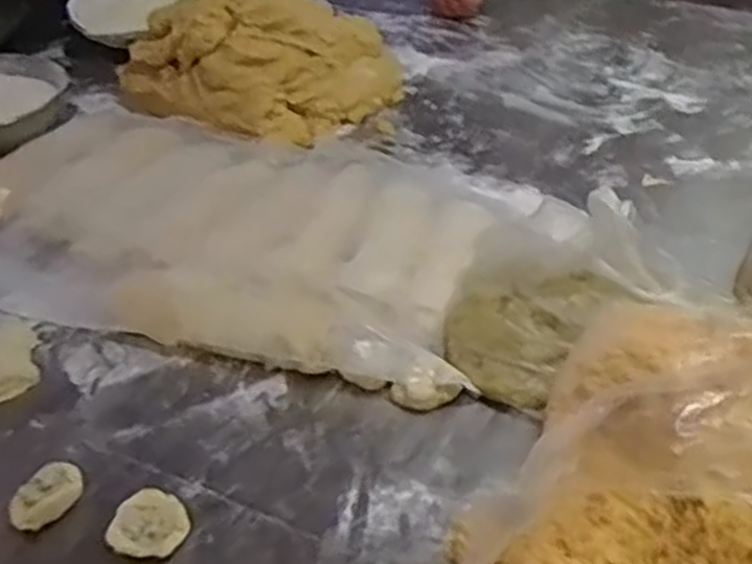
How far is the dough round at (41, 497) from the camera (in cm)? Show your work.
Edges: (13, 527), (78, 467)
True size ≈ 6.7 cm
Size in the image = √((78 - 13)² + (527 - 467)²) = 88 px
Focal length ≈ 820 px
Depth = focal length × true size / size in the image = 820 × 6.7 / 88 = 62.4 cm
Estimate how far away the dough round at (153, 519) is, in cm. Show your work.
Edges: (107, 526), (192, 526)
True size ≈ 6.2 cm
Size in the image = 192 - 107 = 85 px
Depth = focal length × true size / size in the image = 820 × 6.2 / 85 = 59.8 cm
